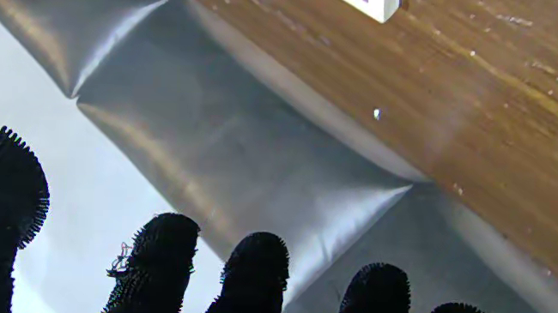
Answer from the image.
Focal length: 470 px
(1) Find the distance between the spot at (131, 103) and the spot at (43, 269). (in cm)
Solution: 24.3
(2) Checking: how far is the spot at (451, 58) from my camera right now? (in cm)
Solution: 28.0
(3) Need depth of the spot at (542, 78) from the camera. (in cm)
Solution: 23.7
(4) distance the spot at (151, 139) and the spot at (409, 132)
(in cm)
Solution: 30.8
